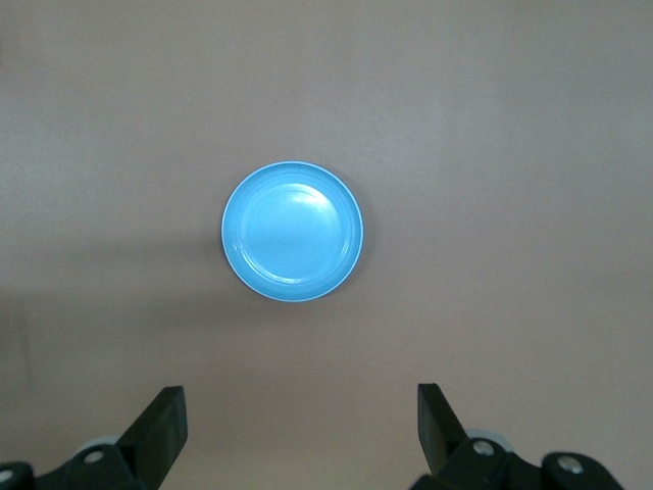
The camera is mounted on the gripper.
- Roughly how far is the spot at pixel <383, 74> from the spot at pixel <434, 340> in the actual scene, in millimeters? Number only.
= 397
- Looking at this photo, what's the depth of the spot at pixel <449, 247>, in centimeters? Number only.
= 58.3
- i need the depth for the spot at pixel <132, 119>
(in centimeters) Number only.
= 54.7
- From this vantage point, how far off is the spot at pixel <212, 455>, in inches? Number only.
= 24.6
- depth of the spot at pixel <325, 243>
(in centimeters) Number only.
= 57.1
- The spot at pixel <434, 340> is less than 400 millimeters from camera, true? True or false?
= false
